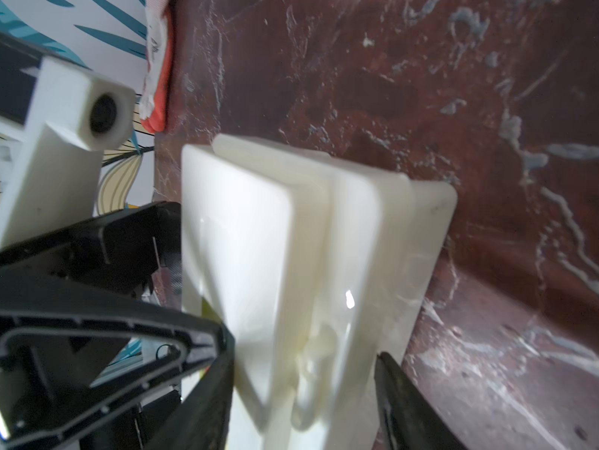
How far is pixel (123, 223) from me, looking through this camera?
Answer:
Approximately 15.1 centimeters.
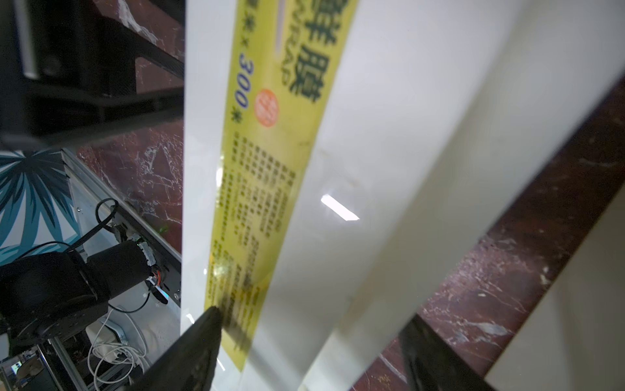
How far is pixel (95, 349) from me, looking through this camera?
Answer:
Approximately 58.9 centimeters.
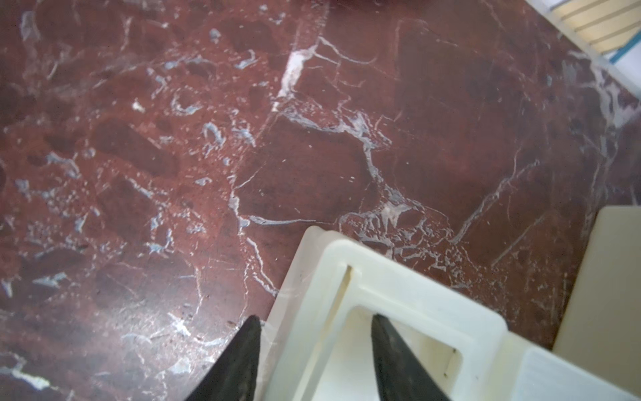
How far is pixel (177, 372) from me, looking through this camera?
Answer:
Approximately 14.8 centimeters.
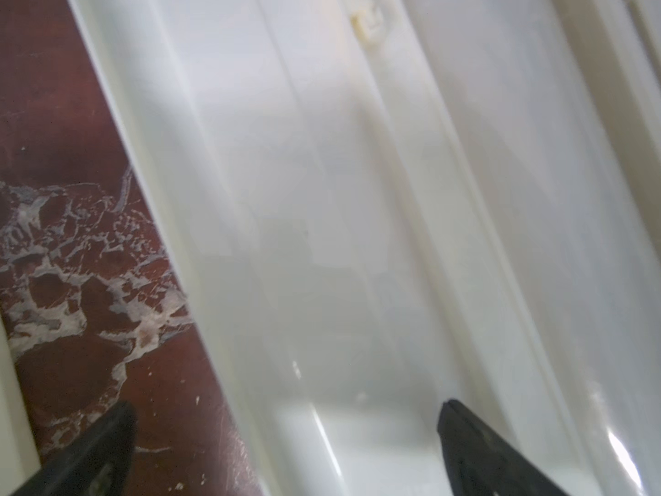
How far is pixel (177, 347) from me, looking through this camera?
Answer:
Approximately 17.5 centimeters.
